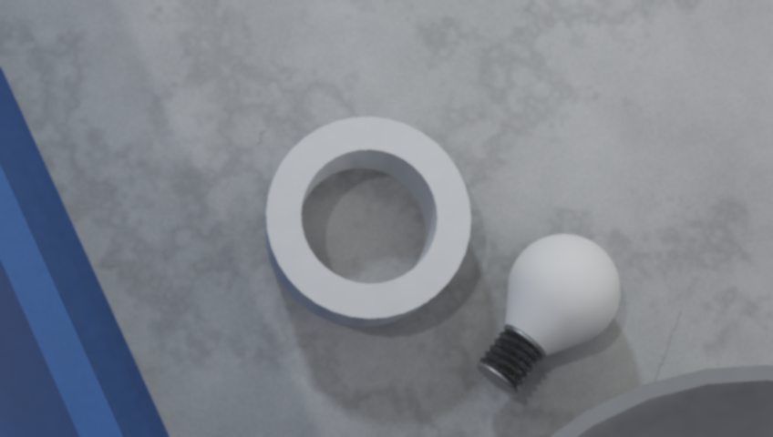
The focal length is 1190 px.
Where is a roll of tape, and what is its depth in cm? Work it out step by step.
Location: (390, 158)
Opposite edges: (291, 295), (439, 147)
Size in the image = √((439 - 291)² + (295 - 147)²) = 209 px
Actual size ≈ 5.0 cm
Distance from the camera = focal length × actual size / size in the image = 1190 × 5.0 / 209 = 28.5 cm
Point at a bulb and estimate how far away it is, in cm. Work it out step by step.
Location: (551, 306)
Opposite edges: (512, 269), (568, 347)
Size in the image = √((568 - 512)² + (347 - 269)²) = 96 px
Actual size ≈ 2.3 cm
Distance from the camera = focal length × actual size / size in the image = 1190 × 2.3 / 96 = 28.5 cm
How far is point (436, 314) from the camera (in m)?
0.29
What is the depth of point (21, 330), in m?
0.28
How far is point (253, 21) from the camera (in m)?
0.30
